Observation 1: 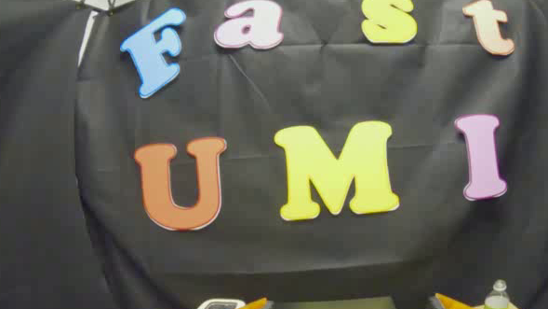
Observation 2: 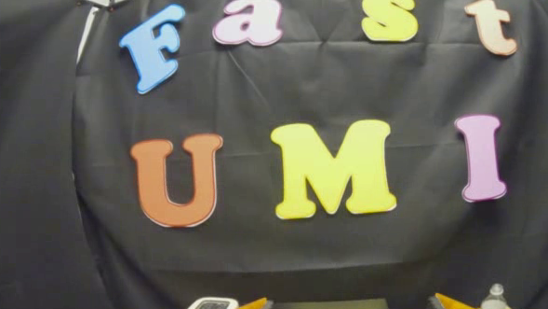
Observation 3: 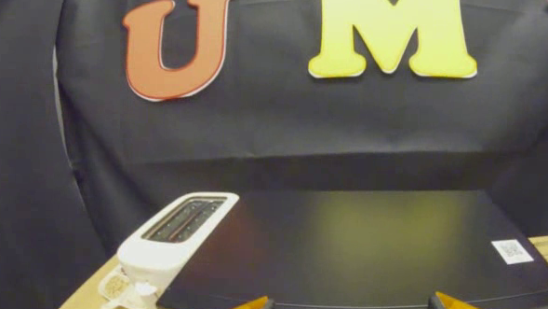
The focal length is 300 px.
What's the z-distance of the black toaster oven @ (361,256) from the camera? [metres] The camera is 0.208 metres from the black toaster oven @ (361,256).
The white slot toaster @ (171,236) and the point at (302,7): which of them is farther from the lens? The more distant is the point at (302,7).
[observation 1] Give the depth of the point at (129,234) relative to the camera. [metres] The depth is 0.886 metres.
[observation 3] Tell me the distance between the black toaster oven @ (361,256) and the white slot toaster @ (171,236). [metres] Close to 0.227 metres.
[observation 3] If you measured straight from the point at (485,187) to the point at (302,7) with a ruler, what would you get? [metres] They're about 0.564 metres apart.
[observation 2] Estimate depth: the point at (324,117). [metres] Close to 0.872 metres.
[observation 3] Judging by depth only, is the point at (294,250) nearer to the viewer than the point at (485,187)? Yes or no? yes
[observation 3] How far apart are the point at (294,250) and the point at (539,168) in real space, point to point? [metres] I'd say 0.594 metres.
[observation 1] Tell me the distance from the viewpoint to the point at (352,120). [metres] The depth is 0.873 metres.
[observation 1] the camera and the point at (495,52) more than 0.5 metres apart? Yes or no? yes
